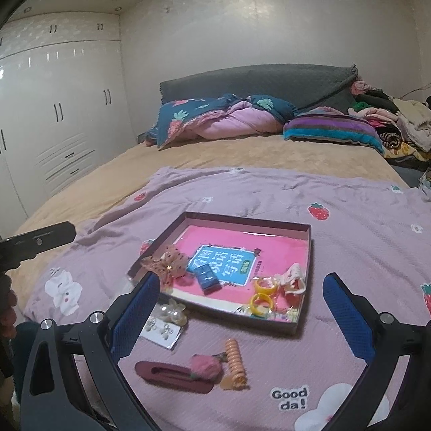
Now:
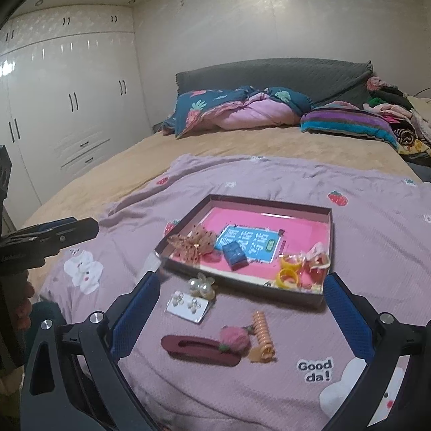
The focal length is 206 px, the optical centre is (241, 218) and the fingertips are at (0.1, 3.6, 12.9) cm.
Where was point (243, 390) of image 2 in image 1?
[216, 416]
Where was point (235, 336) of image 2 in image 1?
[205, 365]
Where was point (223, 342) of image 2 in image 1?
[194, 370]
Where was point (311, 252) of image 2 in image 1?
[286, 275]
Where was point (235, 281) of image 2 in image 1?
[206, 307]
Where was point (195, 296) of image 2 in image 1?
[167, 322]
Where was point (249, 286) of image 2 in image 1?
[220, 313]
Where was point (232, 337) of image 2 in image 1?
[201, 367]
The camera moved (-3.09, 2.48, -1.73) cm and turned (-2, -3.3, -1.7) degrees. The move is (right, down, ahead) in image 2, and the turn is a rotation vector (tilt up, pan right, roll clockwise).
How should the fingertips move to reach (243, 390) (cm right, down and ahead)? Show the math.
In image 1: (216, 416)
Lens distortion: too large to triangulate
Depth ≈ 19.0 cm
Right of the camera ≈ 0.2 cm
Down from the camera ≈ 21.5 cm
From the fingertips = (right, down, depth) − fingertips = (0.2, 21.5, 19.0) − (0.1, 3.6, 12.9) = (0.1, 17.9, 6.1) cm
Would the fingertips close on that exact spot? no
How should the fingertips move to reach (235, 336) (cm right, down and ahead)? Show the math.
In image 1: (205, 365)
Lens distortion: too large to triangulate
Depth ≈ 23.4 cm
Right of the camera ≈ -0.8 cm
Down from the camera ≈ 15.3 cm
From the fingertips = (right, down, depth) − fingertips = (-0.8, 15.3, 23.4) − (0.1, 3.6, 12.9) = (-0.9, 11.7, 10.5) cm
Would the fingertips close on that exact spot? no
